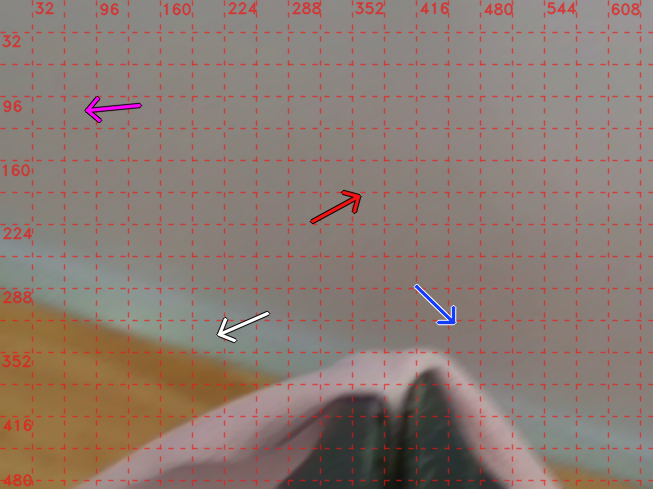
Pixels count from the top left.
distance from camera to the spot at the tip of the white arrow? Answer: roughly 737 mm
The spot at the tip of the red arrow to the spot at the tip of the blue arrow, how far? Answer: roughly 127 mm
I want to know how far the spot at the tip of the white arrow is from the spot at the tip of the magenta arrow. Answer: roughly 194 mm
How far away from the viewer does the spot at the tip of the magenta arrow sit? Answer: roughly 611 mm
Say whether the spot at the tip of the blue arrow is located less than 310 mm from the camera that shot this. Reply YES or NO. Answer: NO
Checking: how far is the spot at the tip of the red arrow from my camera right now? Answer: roughly 620 mm
